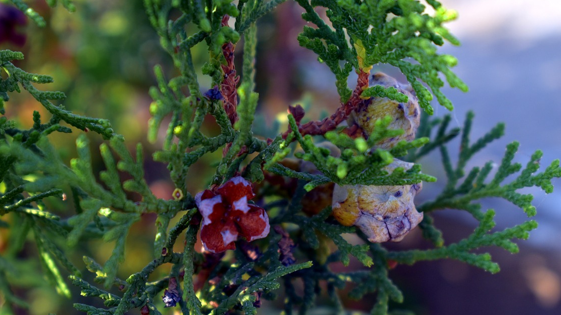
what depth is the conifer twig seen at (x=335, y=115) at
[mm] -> 111 millimetres
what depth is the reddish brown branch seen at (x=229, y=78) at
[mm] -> 108 millimetres
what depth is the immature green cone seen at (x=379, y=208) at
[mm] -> 104 millimetres
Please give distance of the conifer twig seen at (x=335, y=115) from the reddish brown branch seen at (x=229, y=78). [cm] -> 2 centimetres
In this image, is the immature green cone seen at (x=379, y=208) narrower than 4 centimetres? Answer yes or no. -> yes
